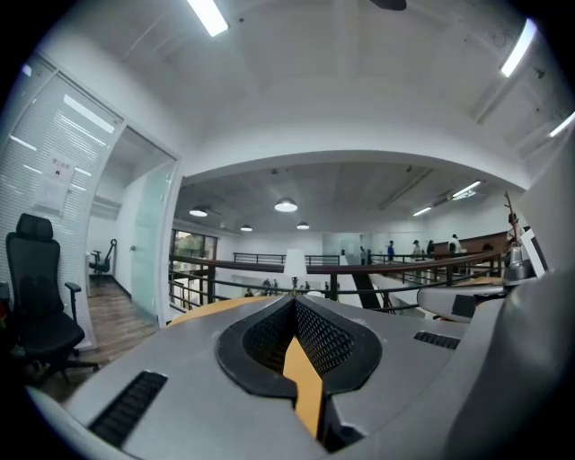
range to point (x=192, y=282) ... 5.02 meters
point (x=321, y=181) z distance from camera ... 4.16 meters
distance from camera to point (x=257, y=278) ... 6.17 meters
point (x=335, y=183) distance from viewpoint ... 4.27 meters
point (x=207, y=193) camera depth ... 4.67 meters
